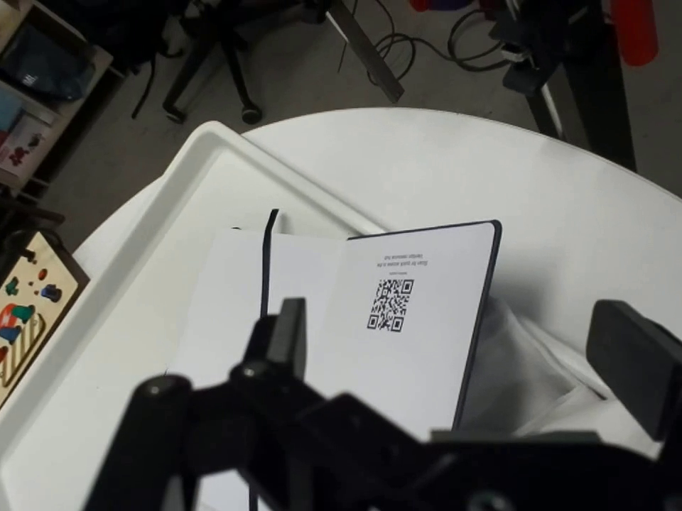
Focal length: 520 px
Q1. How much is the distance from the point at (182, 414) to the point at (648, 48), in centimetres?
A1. approx. 38.6 centimetres

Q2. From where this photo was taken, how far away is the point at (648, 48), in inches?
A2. approx. 13.8 inches

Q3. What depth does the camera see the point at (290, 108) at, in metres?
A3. approx. 1.819 metres

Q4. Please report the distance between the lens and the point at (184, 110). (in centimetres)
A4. approx. 216.2 centimetres

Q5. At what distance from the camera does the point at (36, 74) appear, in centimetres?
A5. approx. 229.1 centimetres

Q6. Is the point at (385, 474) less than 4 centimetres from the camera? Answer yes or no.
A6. no

